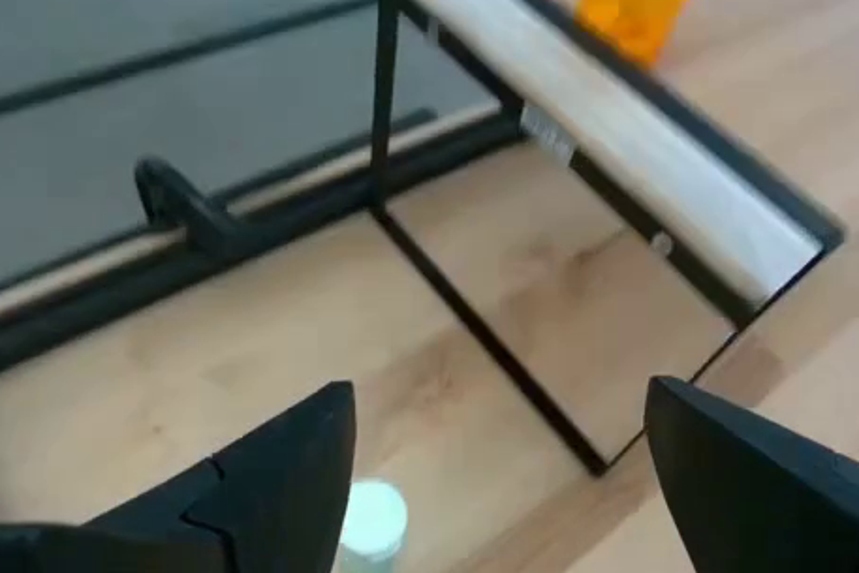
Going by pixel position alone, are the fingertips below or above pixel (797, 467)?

above

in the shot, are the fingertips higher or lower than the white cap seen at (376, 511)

higher

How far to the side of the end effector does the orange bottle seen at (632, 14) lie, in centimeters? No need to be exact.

right 6 cm

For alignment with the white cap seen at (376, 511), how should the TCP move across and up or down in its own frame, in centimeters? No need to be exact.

left 3 cm, then down 9 cm

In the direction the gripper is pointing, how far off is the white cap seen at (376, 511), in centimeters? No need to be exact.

8 cm

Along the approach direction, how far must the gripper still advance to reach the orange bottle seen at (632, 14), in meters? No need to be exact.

0.15 m

